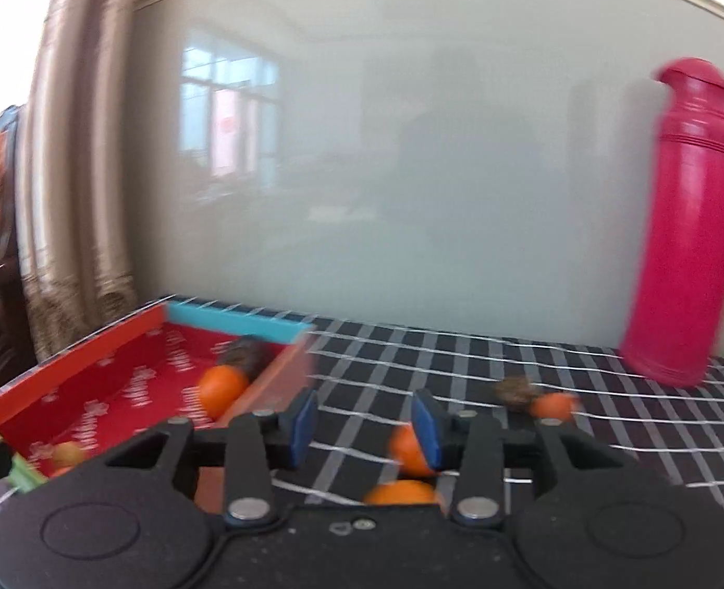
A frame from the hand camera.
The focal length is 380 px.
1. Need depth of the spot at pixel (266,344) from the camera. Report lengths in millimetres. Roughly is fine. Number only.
341
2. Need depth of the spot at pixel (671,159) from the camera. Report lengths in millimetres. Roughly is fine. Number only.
314
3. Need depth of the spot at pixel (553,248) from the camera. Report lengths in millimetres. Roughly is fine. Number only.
456
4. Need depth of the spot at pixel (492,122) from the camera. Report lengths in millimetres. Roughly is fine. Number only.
435
